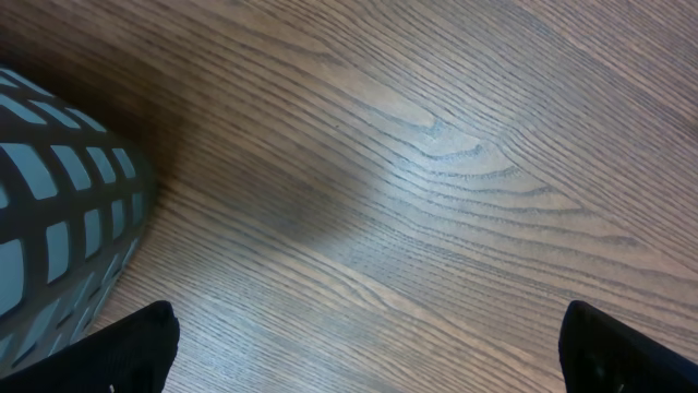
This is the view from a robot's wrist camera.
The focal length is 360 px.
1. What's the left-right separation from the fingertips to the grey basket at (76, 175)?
4.2 in left
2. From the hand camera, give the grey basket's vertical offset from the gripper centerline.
0.8 in up
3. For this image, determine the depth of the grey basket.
~5.4 in
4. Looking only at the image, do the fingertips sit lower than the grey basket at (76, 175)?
yes
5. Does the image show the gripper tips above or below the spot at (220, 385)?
above
